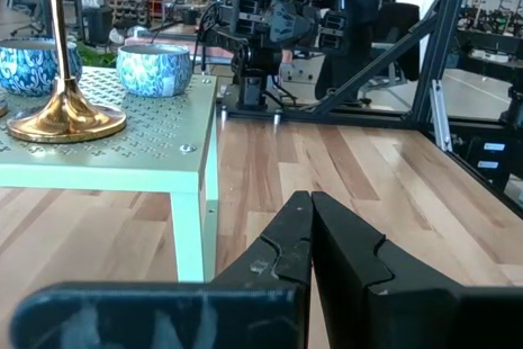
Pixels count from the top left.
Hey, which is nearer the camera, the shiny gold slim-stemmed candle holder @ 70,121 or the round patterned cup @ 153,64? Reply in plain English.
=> Going with the shiny gold slim-stemmed candle holder.
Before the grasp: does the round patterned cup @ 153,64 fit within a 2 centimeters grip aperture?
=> no
